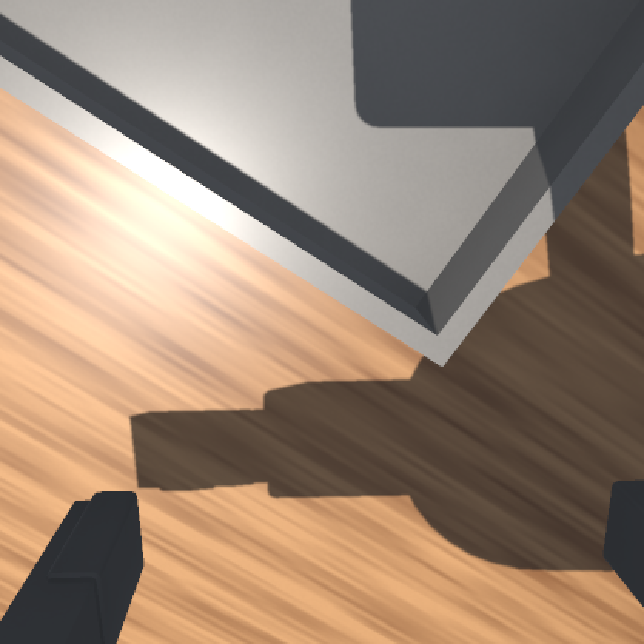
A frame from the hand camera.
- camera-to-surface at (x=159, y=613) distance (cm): 14.9
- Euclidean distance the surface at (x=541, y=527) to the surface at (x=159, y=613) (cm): 10.1
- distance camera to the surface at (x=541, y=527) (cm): 14.7
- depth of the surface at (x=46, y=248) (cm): 12.0
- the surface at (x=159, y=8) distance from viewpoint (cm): 10.5
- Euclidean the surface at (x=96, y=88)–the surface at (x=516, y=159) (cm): 8.6
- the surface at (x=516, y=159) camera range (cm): 11.7
